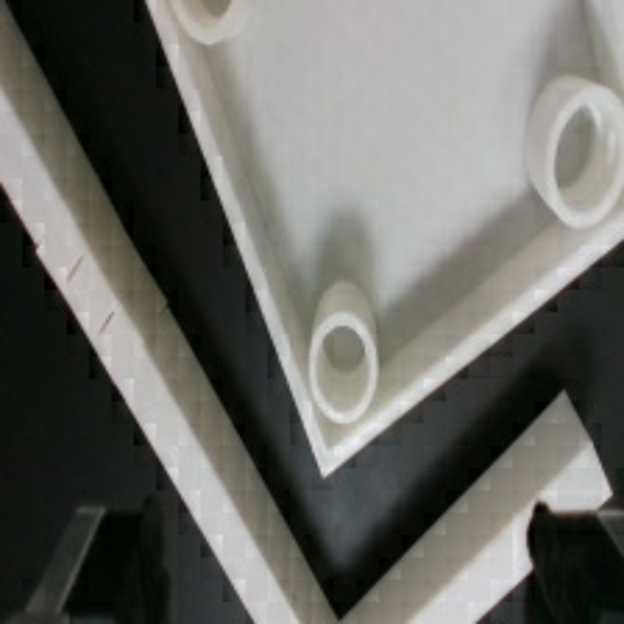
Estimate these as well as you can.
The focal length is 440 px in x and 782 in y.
Find the difference in distance from the camera, point (23, 249) versus point (182, 59). [inches] Round it. Write numbers in words.

two inches

Give the pixel coordinates of a round socket.

(349, 355)

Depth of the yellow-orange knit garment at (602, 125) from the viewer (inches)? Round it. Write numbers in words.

not in view

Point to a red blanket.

can't see any red blanket

